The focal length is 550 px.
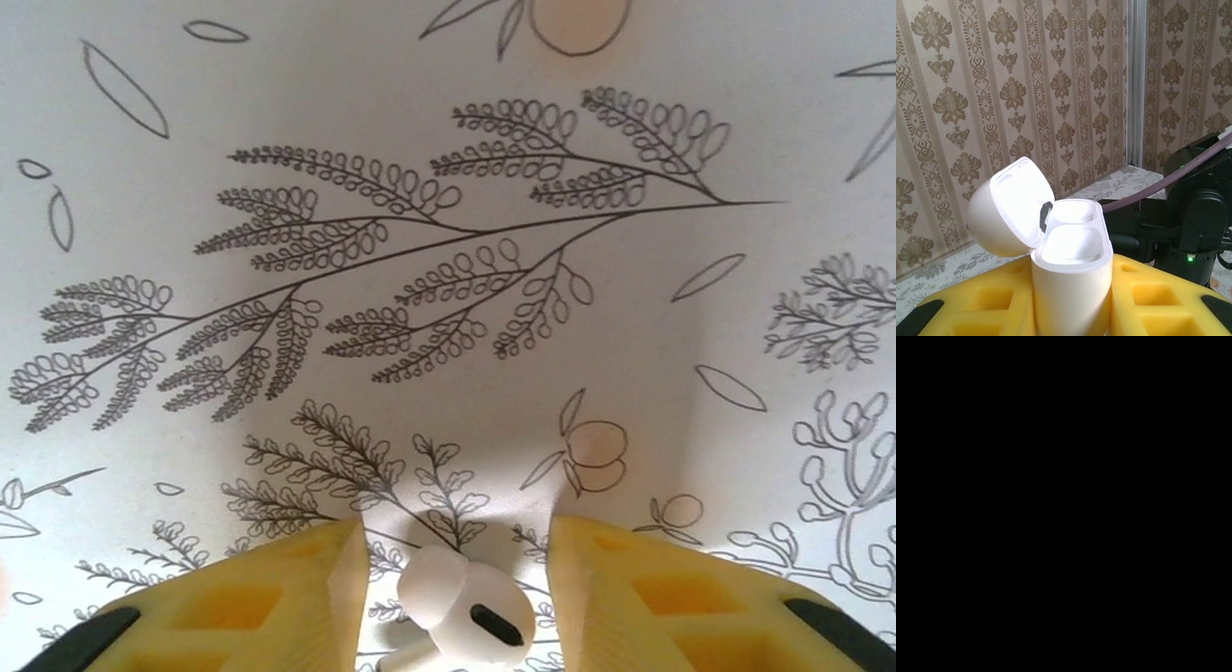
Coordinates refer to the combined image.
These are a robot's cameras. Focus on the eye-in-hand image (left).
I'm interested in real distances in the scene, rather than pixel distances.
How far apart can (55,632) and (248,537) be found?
0.044 meters

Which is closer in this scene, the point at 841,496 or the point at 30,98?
the point at 30,98

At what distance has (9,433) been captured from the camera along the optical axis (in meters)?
0.084

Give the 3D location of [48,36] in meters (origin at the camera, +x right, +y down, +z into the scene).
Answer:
(-0.048, -0.035, 0.064)

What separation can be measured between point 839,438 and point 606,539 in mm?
41

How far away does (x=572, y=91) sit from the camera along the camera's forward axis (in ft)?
0.220

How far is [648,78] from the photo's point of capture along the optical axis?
66 millimetres

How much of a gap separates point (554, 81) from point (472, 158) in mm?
13

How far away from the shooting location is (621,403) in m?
0.083

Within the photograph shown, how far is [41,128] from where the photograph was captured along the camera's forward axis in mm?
68

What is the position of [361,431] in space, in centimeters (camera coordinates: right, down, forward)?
(-1.4, 1.5, 8.4)

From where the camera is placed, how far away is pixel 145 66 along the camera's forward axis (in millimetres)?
66

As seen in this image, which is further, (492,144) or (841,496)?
(841,496)

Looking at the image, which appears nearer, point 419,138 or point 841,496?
point 419,138

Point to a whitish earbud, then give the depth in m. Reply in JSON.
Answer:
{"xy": [462, 606], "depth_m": 0.083}

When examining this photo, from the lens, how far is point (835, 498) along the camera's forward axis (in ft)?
0.294

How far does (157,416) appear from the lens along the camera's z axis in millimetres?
83

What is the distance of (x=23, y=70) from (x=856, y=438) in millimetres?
127
